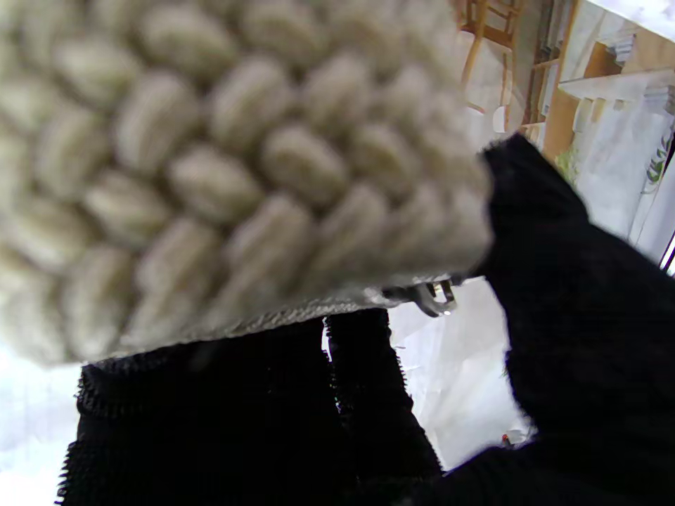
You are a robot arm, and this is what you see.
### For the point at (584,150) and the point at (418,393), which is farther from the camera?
The point at (584,150).

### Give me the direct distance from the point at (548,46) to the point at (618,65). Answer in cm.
31.3 centimeters.

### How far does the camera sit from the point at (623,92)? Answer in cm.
104.5 centimeters.

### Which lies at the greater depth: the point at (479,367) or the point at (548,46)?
The point at (479,367).

